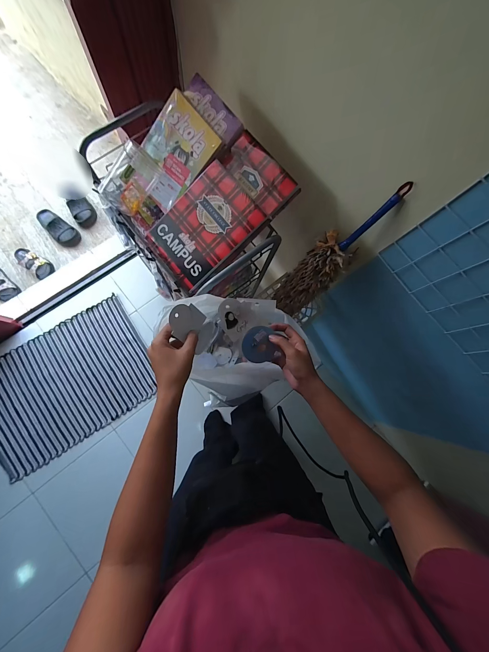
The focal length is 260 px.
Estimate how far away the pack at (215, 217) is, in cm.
58.9
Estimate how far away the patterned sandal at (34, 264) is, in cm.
127.3
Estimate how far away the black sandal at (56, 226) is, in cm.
133.3
